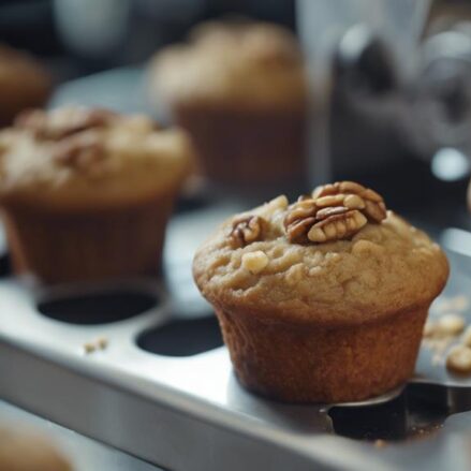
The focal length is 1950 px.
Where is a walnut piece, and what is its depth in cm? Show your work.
Position in the image: (333, 212)
Edge pixels: (285, 226), (382, 199)
Apparent span = sqrt((382 - 285)^2 + (226 - 199)^2) = 101 px
True span: about 3.0 cm
Depth = focal length * true span / apparent span = 1950 * 3.0 / 101 = 57.9 cm
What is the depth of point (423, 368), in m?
0.613
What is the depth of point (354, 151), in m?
0.776
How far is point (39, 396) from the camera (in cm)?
62.5
